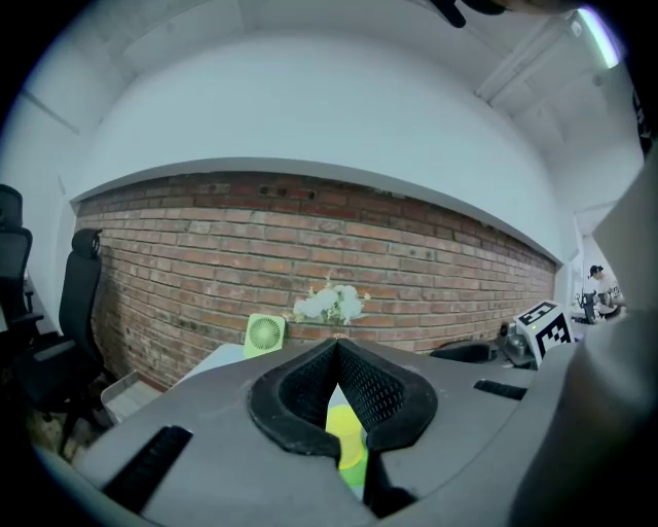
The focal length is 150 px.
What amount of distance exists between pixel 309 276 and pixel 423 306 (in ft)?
1.64

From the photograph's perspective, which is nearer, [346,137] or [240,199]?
[346,137]

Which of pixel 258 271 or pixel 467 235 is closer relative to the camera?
pixel 258 271

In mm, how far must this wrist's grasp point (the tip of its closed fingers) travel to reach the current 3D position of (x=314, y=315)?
272

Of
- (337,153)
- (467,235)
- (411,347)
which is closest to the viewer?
(337,153)

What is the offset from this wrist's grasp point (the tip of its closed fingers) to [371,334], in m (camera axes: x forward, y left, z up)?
(0.472, -0.144, -0.231)

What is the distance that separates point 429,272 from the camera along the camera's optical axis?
62.6 centimetres

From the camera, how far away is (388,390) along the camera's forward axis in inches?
2.33

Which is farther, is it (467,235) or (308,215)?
(467,235)

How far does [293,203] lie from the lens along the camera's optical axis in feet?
1.88

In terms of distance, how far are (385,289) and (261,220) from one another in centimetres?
55.1

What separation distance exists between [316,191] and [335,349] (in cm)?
59.7

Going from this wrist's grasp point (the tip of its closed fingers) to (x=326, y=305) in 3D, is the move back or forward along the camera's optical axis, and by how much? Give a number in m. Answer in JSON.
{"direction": "forward", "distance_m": 0.284}

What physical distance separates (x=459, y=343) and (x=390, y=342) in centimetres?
39.8

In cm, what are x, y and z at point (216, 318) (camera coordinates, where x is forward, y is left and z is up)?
(51.1, 46.2, -22.0)

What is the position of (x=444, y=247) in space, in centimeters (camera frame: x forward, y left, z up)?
(64.3, -52.3, 7.3)

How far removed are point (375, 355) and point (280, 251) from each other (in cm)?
53.5

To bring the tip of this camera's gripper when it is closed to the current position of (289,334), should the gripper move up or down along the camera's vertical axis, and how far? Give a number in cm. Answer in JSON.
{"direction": "down", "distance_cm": 21.4}

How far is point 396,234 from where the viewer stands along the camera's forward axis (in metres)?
0.61

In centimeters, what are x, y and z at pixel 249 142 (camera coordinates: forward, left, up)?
(41.8, 29.0, 41.4)

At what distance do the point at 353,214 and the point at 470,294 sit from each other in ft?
2.41

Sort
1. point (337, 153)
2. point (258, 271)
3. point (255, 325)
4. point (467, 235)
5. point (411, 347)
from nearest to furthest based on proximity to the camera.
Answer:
point (337, 153), point (255, 325), point (258, 271), point (411, 347), point (467, 235)

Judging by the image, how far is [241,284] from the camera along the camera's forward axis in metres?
0.53

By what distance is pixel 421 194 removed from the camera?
0.54 meters

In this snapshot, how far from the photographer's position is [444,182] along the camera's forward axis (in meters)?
0.50

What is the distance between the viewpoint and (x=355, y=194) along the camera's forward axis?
602 mm

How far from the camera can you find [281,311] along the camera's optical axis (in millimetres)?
546
